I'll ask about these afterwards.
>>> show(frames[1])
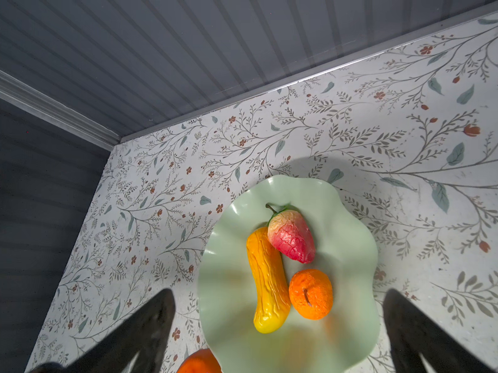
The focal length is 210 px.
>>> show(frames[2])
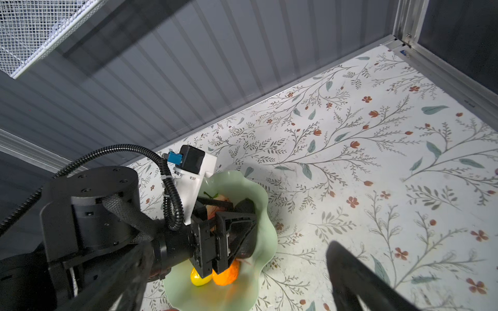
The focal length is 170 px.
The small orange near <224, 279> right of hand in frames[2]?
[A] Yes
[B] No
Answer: [B] No
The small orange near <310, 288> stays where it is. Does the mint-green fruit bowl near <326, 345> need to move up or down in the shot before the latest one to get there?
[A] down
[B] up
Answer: [B] up
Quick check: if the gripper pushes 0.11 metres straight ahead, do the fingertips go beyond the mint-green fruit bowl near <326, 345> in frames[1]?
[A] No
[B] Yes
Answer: [B] Yes
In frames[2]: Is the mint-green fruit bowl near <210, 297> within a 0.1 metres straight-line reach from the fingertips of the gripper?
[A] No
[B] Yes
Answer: [A] No
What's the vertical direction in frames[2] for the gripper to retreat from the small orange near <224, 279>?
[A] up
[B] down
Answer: [A] up
